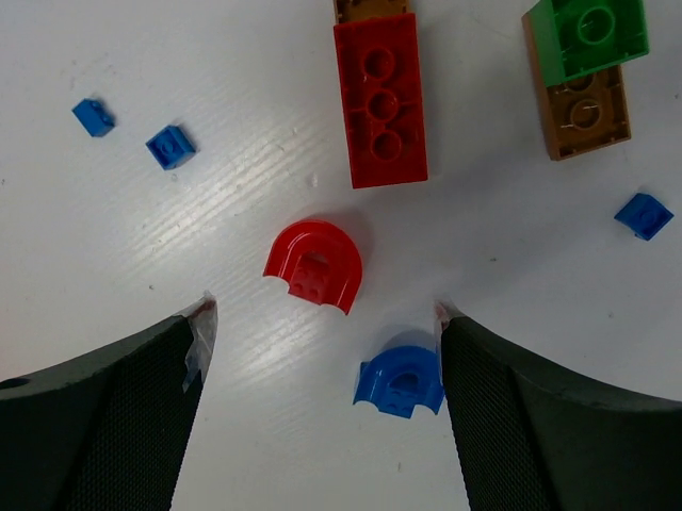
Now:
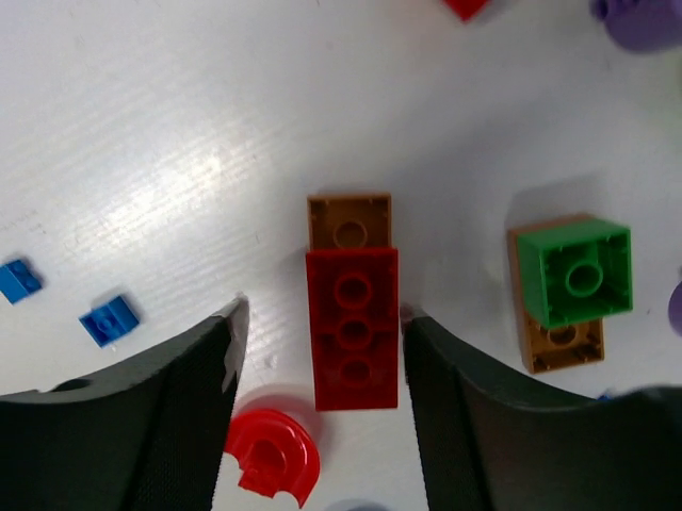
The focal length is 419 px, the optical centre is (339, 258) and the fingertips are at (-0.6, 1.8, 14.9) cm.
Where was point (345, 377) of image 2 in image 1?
[377, 153]
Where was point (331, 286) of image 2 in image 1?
[357, 60]
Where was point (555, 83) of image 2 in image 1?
out of view
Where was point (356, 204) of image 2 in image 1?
[377, 3]
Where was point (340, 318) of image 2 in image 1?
[368, 92]
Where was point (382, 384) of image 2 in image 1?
[411, 157]
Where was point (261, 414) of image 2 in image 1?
[306, 227]
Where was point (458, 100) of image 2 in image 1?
out of view
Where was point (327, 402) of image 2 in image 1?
[363, 179]
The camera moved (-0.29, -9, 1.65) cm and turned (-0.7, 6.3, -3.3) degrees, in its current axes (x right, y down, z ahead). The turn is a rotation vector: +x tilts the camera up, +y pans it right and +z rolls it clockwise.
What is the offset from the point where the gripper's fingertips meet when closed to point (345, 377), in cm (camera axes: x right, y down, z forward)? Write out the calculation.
Same point in image 1: (377, 153)
Lens distortion: small
With the camera's turn undone = (377, 153) rotated by (0.7, -6.3, 3.3) degrees = (337, 149)
Disparity in y = 149 - 377 = -228 px
Pixels from centre = 149 - 258 = -109 px
Depth = (focal length * move down - pixels from centre * move ahead) / disparity = (419 * (-9) - (-109) * 1.65) / (-228) = (-3771 - (-179.85)) / (-228) = -3591.15 / (-228) = 15.8 cm
Right of the camera = (x - centre x) * depth / focal length = (345 - 339) * 15.8 / 419 = 0.2 cm
Down from the camera = (y - centre y) * depth / focal length = (377 - 258) * 15.8 / 419 = 4.5 cm
From the fingertips = (right, down, depth) - fingertips = (0.2, 4.5, 15.8) - (-0.6, 1.8, 14.9) = (0.8, 2.7, 0.9) cm
Between the fingers? no
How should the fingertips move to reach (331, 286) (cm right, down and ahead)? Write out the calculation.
Same point in image 1: (357, 60)
Lens distortion: small
With the camera's turn undone = (357, 60) rotated by (0.7, -6.3, 3.3) degrees = (322, 54)
Disparity in y = 54 - 286 = -232 px
Pixels from centre = 54 - 258 = -204 px
Depth = (focal length * move down - pixels from centre * move ahead) / disparity = (419 * (-9) - (-204) * 1.65) / (-232) = (-3771 - (-336.6)) / (-232) = -3434.4 / (-232) = 14.8 cm
Right of the camera = (x - centre x) * depth / focal length = (331 - 339) * 14.8 / 419 = -0.3 cm
Down from the camera = (y - centre y) * depth / focal length = (286 - 258) * 14.8 / 419 = 1.0 cm
From the fingertips = (right, down, depth) - fingertips = (-0.3, 1.0, 14.8) - (-0.6, 1.8, 14.9) = (0.3, -0.8, -0.1) cm
Between the fingers? maybe
